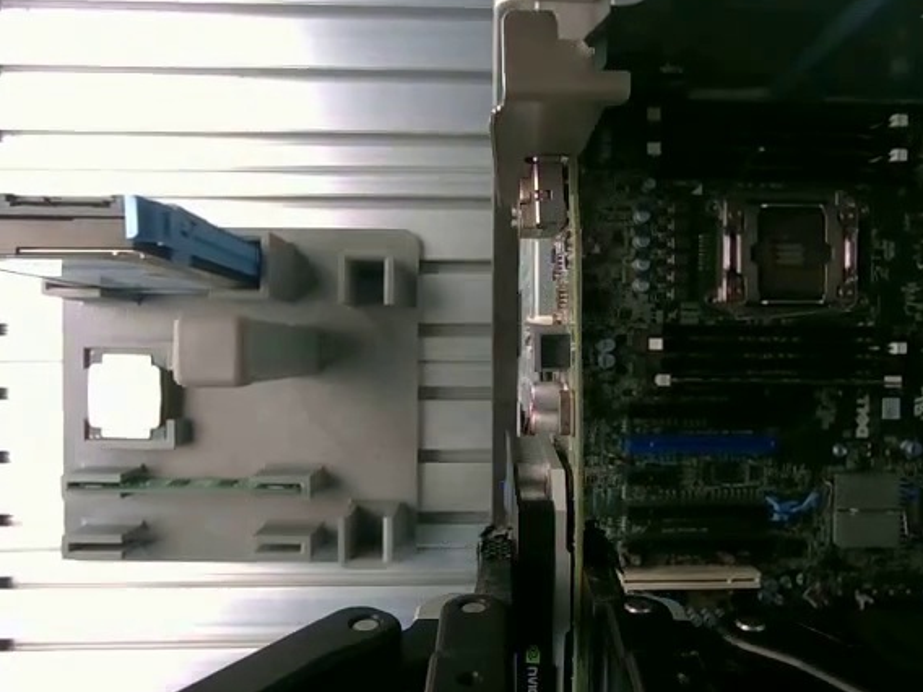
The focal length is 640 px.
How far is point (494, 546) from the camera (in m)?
0.146
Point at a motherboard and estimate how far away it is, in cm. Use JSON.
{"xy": [793, 302], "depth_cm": 38.9}
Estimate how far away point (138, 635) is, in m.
0.406
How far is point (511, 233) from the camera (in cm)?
38.7
